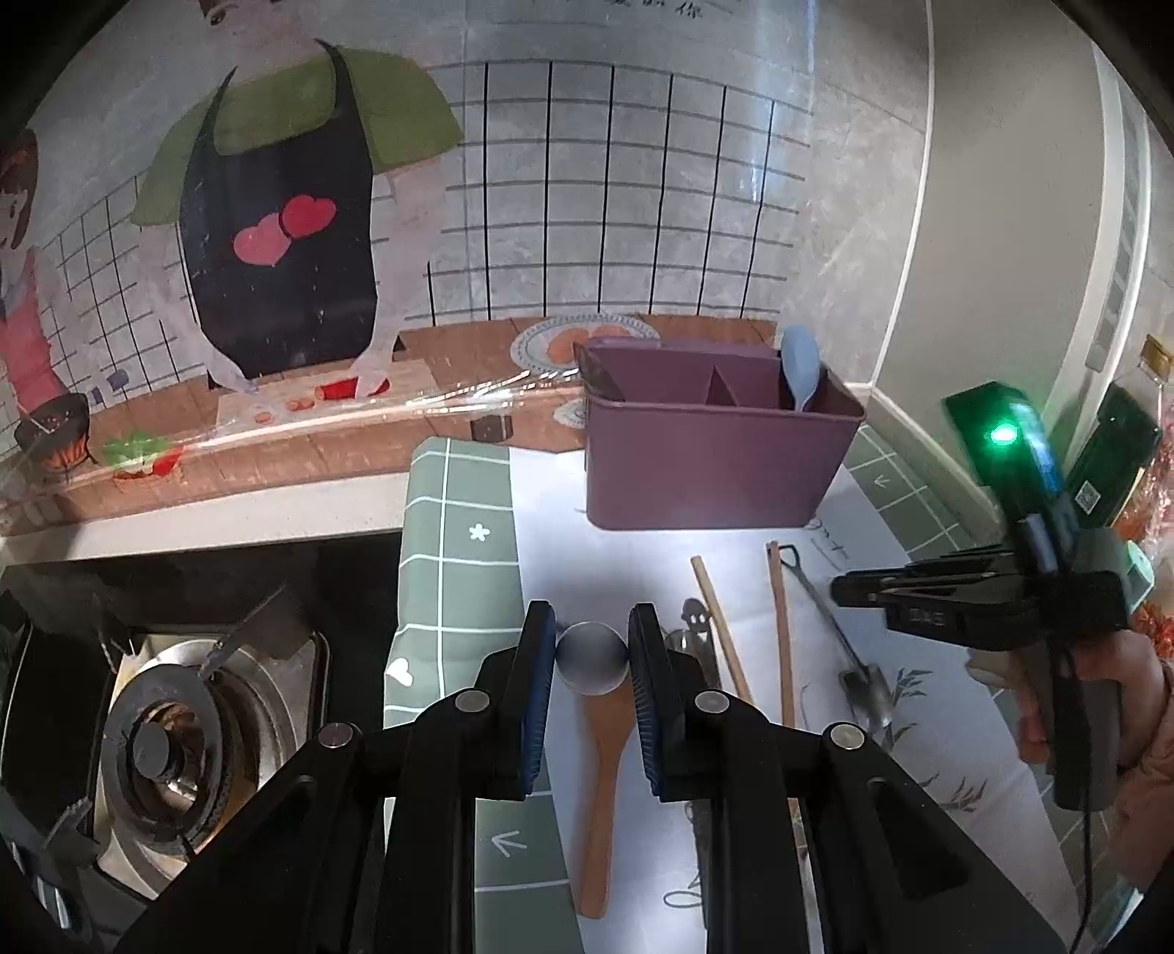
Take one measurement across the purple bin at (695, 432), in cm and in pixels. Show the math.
Physical span: about 13.4 cm
Opposite edges: (720, 343), (720, 528)
Span in pixels = 528 - 343 = 185 px
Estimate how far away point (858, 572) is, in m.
0.23
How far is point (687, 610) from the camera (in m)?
0.27
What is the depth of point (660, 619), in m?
0.26
